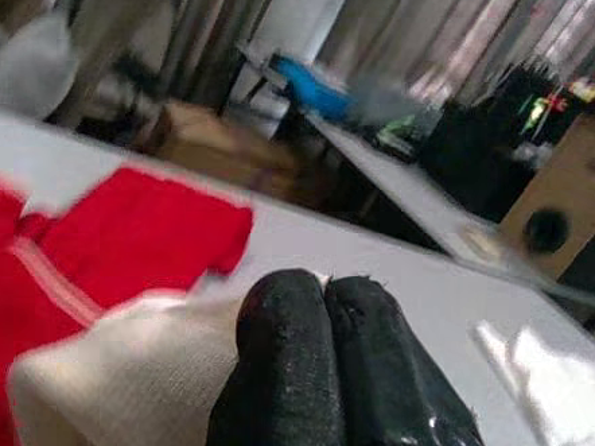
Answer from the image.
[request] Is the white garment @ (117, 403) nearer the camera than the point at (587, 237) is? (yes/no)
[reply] Yes.
